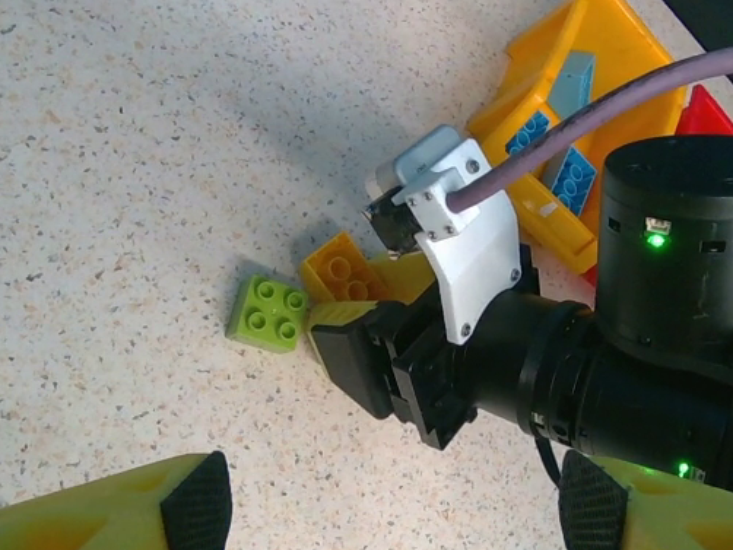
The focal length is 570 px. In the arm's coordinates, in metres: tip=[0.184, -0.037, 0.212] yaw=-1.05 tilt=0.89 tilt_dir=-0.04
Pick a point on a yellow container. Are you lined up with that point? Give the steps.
Yellow container: pixel (608, 15)
Where the gripper would land, going straight down: (154, 441)
Gap right in the picture ≈ 0.267 m
Gap up in the picture ≈ 0.299 m
Picture right, in the arm's axes = (cos(yaw), sin(yaw)) = (cos(-1.05), sin(-1.05)) = (0.498, -0.867)
Picture up, in the arm's axes = (-sin(yaw), cos(yaw)) = (0.867, 0.498)
Move = gap right * picture right + gap up * picture up = 0.267 * (0.498, -0.867) + 0.299 * (0.867, 0.498) = (0.392, -0.083) m
New position = tip + move = (0.184, -0.037) + (0.392, -0.083) = (0.576, -0.120) m
Distance to move = sqrt(0.392^2 + (-0.083)^2) = 0.401 m
Lined up (within 0.02 m)? 0.401 >= 0.02, so no
